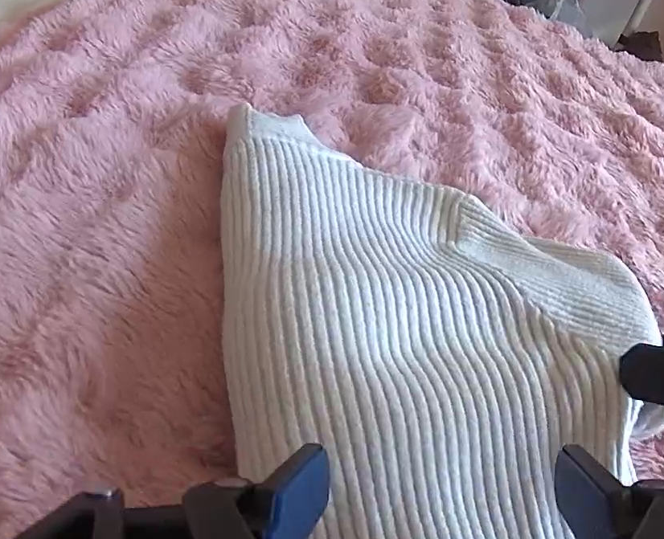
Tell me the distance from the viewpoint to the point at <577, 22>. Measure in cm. ~145.8 cm
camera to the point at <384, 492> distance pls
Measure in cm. ~20.4 cm
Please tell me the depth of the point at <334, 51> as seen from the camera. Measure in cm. ~52.9 cm
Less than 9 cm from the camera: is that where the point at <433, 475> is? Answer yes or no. no
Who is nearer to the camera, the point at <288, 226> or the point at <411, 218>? the point at <288, 226>
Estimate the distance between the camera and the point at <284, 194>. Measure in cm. ~31.1 cm
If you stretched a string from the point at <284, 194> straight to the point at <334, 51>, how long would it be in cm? ~27.3 cm
